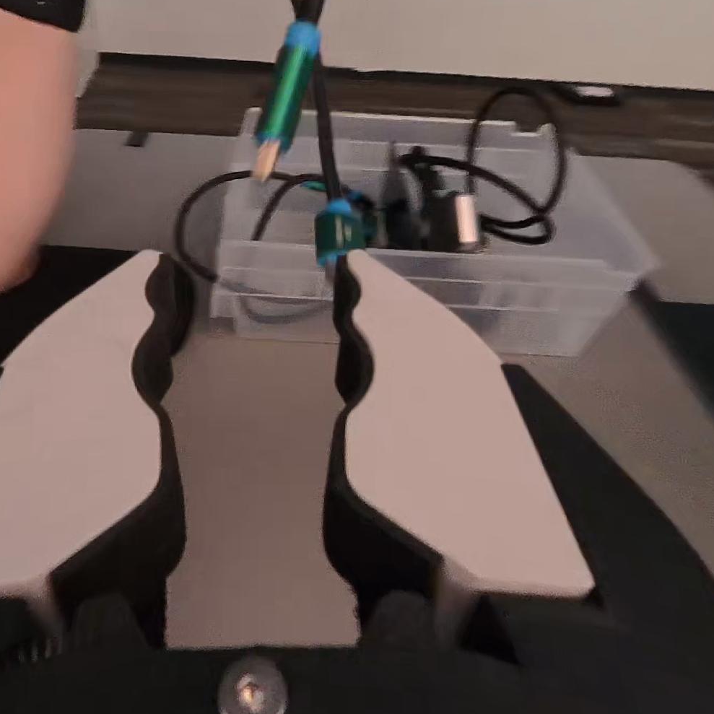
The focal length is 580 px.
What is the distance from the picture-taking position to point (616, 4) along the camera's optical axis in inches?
106.06

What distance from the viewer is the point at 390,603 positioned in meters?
0.065

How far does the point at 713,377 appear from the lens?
50.1 cm

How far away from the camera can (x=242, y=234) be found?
513 mm

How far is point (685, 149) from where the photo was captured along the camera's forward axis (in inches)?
103.79

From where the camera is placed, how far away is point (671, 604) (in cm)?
7.1

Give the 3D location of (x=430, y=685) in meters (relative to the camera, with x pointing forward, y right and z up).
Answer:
(0.056, 0.005, -0.028)

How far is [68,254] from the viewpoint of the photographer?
0.455 metres

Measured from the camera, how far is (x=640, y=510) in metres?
0.080

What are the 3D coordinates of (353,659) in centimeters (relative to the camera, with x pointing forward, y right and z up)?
(5.7, -0.1, -2.7)

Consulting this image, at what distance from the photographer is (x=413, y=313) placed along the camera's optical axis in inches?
4.22
